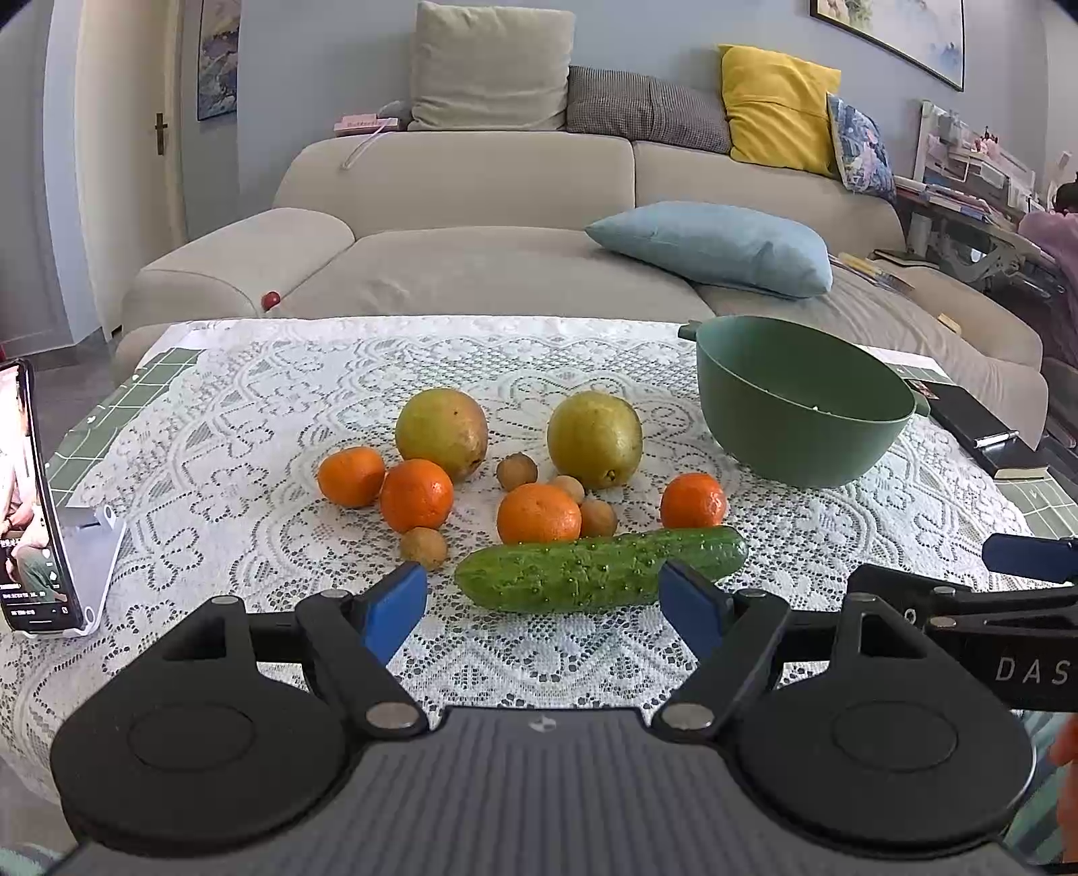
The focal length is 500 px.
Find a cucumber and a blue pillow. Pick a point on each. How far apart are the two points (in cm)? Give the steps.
Cucumber: at (585, 573), depth ≈ 24.1 cm
Blue pillow: at (716, 244), depth ≈ 78.2 cm
Difference in the image plane ≈ 50.1 cm
Depth difference = 78.2 - 24.1 = 54.1 cm
Total distance = √(difference in the image plane² + depth difference²) = √(50.1² + 54.1²) = 73.7 cm
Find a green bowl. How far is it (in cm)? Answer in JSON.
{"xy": [769, 369], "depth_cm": 45.6}
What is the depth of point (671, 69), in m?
1.171
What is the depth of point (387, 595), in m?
0.111
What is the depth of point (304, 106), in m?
1.152
